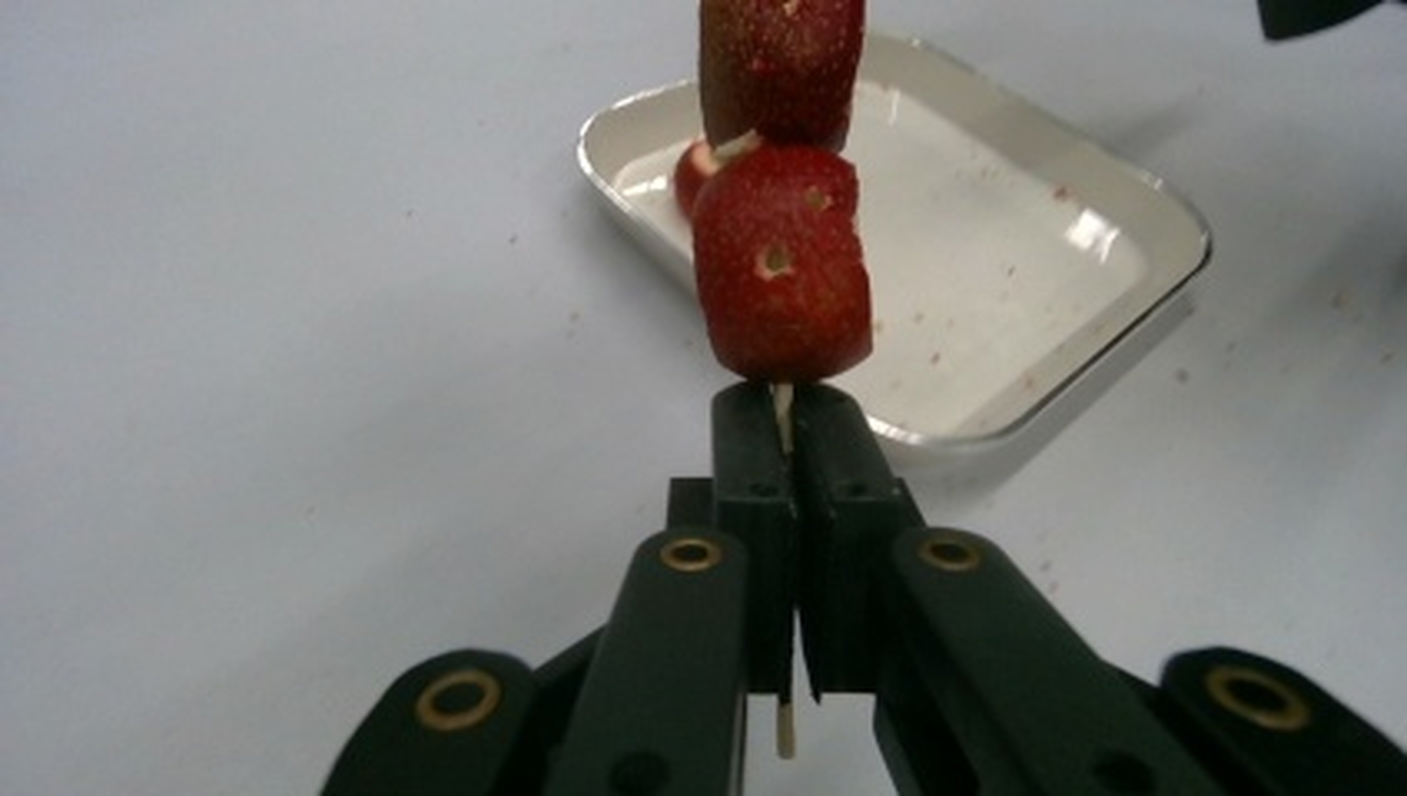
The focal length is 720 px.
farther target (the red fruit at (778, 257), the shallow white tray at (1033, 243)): The shallow white tray.
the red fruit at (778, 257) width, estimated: 1.8 cm.
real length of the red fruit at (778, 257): 2.7 cm.
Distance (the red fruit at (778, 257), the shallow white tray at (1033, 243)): 18.1 cm.
